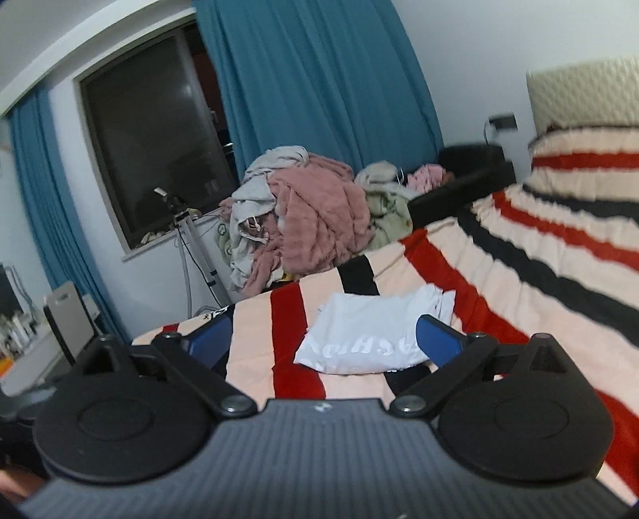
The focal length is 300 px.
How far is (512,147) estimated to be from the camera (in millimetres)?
1333

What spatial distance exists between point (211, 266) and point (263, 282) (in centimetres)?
51.3

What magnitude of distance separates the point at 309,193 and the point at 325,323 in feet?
2.740

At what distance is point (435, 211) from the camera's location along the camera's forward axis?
50.00 inches

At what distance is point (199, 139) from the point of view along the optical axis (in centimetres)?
179.8

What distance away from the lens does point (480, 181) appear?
1.283 meters

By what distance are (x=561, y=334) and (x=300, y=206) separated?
1138 mm

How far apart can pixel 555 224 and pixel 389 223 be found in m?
0.857

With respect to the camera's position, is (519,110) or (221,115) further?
(221,115)

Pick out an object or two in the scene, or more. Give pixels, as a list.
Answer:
- shirt [376,331]

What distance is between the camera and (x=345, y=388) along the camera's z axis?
18.29 inches

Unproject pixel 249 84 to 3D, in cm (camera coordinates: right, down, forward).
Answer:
(-47.1, -101.7, 160.7)

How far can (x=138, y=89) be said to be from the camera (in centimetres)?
158.4

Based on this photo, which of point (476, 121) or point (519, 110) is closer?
point (519, 110)

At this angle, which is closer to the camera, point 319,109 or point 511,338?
point 511,338

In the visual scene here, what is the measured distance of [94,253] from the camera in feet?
5.490

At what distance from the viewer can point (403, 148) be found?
6.305 feet

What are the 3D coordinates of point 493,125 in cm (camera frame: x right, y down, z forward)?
(96.4, -69.9, 139.4)
